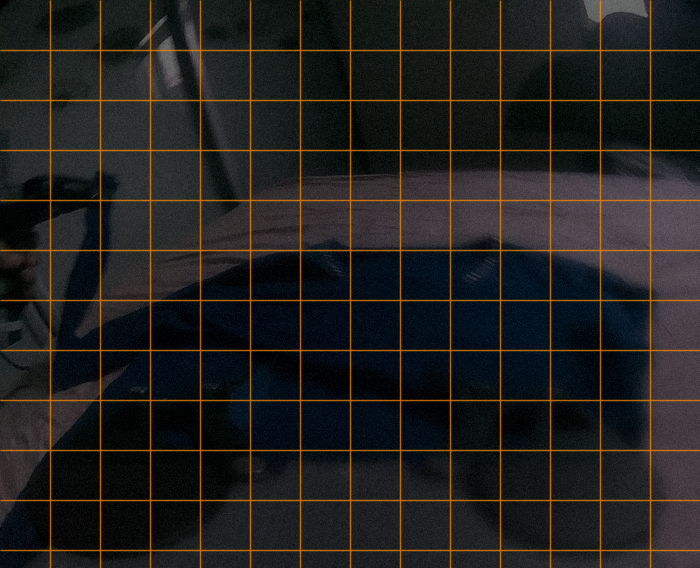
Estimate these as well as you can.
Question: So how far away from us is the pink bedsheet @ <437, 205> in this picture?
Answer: 45.9cm

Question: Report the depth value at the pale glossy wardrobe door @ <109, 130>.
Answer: 64.1cm

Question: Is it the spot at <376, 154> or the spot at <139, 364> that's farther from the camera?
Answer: The spot at <376, 154>

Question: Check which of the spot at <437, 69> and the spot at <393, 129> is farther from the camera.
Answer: The spot at <393, 129>

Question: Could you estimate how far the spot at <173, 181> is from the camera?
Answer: 85.5cm

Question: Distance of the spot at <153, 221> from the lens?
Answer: 82.4cm

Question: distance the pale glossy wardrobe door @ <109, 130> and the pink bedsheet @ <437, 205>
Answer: 87.3cm

